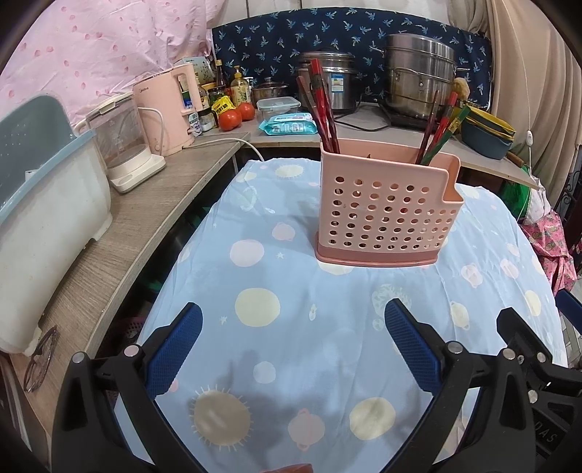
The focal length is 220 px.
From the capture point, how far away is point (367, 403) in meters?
0.16

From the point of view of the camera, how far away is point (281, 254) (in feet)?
0.99

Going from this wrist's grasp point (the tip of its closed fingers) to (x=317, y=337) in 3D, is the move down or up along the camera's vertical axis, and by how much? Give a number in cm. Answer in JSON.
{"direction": "down", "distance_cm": 7.3}

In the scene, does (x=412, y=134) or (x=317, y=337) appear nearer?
(x=317, y=337)

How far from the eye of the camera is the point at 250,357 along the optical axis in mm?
206

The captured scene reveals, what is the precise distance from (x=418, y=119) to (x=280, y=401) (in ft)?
2.81

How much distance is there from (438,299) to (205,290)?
0.984 feet

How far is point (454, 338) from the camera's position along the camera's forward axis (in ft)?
0.63

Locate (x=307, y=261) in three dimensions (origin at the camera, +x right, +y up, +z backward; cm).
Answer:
(2.1, -3.3, -29.1)

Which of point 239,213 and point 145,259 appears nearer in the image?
point 145,259

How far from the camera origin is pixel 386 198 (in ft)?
0.71

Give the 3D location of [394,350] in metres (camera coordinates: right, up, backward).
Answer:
(0.110, -0.123, -0.199)

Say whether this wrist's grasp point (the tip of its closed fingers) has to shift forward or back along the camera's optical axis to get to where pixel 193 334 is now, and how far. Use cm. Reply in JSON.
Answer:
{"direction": "back", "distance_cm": 3.8}

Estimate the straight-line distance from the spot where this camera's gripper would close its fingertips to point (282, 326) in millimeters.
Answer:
120

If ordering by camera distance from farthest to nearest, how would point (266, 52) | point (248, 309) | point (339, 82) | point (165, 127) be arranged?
1. point (266, 52)
2. point (339, 82)
3. point (165, 127)
4. point (248, 309)

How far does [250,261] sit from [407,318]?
0.24 m

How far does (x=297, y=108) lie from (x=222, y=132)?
276mm

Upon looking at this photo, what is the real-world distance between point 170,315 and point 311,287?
182 millimetres

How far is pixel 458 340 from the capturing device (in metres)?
0.19

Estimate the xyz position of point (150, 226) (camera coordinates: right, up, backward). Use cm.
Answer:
(-22.5, 1.6, -30.4)

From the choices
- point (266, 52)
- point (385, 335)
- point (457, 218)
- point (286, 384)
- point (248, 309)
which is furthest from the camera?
point (266, 52)

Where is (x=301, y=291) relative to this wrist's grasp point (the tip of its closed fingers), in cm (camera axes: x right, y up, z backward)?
(1.1, -3.2, -13.1)

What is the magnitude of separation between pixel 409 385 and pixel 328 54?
0.92m

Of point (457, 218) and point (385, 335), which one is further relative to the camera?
point (457, 218)

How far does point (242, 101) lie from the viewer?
2.786 ft

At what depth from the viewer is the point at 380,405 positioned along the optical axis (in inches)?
6.27

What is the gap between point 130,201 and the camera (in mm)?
370
